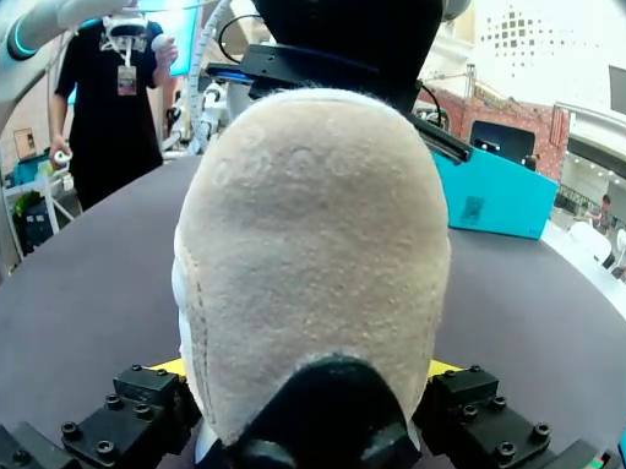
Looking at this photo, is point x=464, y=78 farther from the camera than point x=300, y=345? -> yep
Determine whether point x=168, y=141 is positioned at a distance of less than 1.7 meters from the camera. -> nope
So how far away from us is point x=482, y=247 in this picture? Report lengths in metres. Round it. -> about 0.33 meters
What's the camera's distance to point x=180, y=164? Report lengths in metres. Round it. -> about 0.68 meters
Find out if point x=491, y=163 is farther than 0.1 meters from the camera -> yep
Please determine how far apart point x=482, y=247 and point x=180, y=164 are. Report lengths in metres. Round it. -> about 0.78 meters
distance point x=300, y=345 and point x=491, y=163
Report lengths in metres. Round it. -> about 0.44 meters
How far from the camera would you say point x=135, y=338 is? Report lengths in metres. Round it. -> about 0.14 meters
